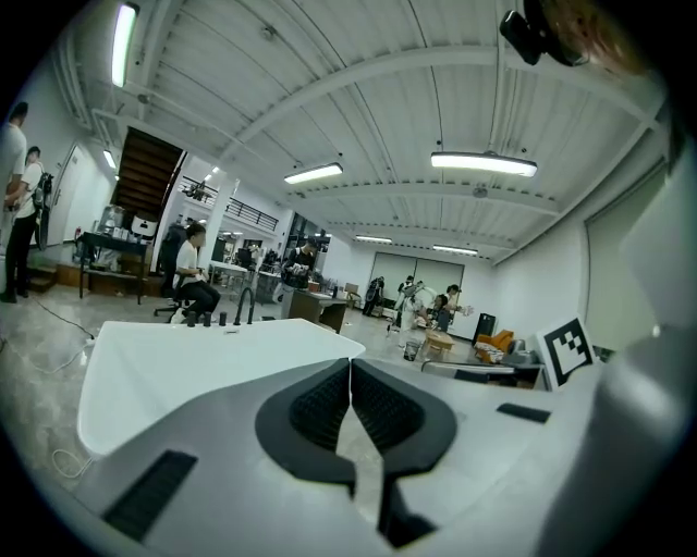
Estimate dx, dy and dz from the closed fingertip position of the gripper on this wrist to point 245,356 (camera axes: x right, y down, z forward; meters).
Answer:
(-0.532, 0.352, 0.613)

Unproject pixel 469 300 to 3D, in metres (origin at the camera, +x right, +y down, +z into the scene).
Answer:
(3.975, 0.740, 4.594)

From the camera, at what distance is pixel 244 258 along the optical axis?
15.240 ft

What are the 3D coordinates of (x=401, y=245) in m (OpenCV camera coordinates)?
(1.790, -1.090, 5.250)

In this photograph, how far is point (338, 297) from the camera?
2479mm

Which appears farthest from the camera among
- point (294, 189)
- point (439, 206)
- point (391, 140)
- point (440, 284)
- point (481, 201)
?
point (440, 284)

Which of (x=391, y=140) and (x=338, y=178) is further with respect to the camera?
(x=338, y=178)

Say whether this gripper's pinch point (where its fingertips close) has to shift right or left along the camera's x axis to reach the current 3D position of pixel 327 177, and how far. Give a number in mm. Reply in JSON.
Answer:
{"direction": "left", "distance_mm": 403}

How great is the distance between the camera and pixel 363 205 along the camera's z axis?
148.40 inches

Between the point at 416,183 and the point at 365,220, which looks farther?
the point at 365,220

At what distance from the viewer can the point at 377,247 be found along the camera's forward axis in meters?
5.497

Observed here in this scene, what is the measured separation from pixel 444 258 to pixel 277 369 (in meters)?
5.580

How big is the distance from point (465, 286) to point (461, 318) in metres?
1.051

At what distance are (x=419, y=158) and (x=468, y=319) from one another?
16.516 ft

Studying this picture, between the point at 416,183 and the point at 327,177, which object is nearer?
the point at 416,183

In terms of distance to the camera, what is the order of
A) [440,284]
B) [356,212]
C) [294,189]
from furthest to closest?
[440,284] > [356,212] > [294,189]

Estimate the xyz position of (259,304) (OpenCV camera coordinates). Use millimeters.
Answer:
(-2149, 641, 3740)

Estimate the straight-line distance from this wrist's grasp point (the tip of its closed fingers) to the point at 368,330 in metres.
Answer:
4.062

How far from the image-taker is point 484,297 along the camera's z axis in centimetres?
440.9

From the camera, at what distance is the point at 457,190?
2120 millimetres

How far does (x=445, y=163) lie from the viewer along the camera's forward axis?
1.492 meters

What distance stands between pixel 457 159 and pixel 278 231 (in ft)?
19.281

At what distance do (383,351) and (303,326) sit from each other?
2010mm

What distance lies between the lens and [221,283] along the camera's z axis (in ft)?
11.174

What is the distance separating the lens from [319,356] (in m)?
0.960

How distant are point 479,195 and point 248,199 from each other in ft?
22.411

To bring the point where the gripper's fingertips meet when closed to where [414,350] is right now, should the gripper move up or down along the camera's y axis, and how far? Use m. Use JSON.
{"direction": "down", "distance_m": 1.217}
